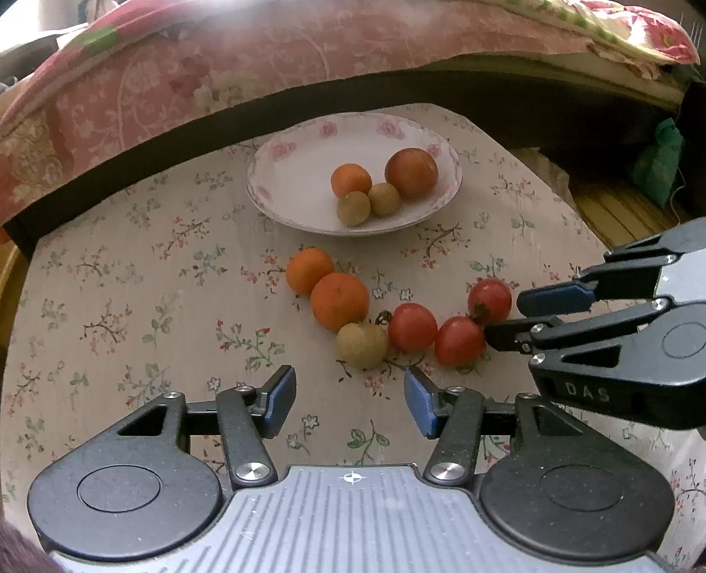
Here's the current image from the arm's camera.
Starting at the tan fruit at pixel [354, 207] in the picture, which direction, right or left, leads horizontally to the red fruit at pixel [489, 297]?
=> Right.
The red fruit at pixel [489, 297] would fall on which page of a book spread, left or right, if the image is printed mirrored?
=> Left.
Would shoving the round tomato at pixel [459, 345] leftward bring it closer to the middle of the picture?
=> Yes.
If objects in the photo were listed from top to bottom, which of the tan fruit at pixel [354, 207] or the red fruit at pixel [489, 297] would come later?
=> The red fruit.
